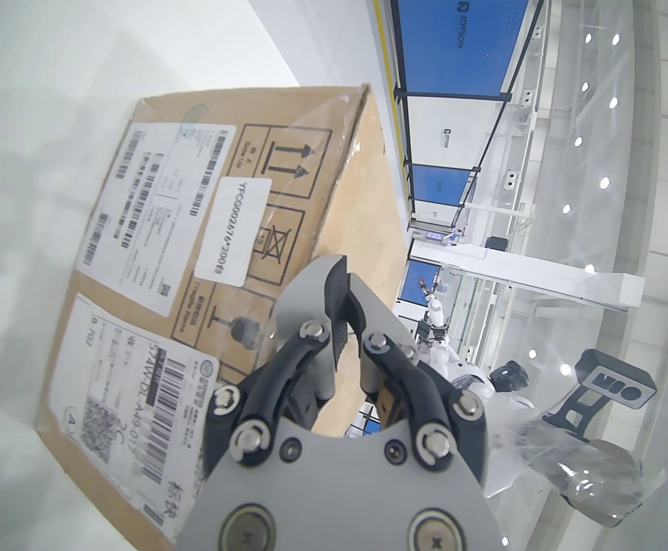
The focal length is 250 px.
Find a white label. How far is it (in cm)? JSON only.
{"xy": [165, 171], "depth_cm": 13.2}
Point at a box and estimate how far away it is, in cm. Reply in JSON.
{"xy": [223, 192], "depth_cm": 11.8}
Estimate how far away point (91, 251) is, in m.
0.14
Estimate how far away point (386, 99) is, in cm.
239.4
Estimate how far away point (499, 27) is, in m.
1.67
